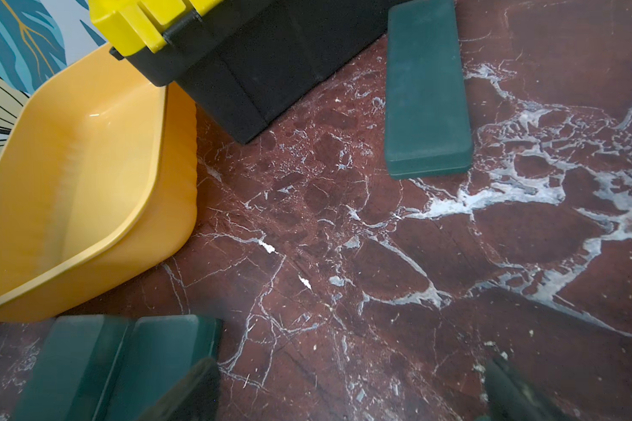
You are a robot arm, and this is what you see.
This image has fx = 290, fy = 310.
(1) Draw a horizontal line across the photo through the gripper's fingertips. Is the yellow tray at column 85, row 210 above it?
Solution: yes
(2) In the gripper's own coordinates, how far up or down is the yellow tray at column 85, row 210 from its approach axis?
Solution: 82 mm down
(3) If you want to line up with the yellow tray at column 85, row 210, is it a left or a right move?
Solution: left
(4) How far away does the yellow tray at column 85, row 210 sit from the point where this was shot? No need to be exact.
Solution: 373 mm
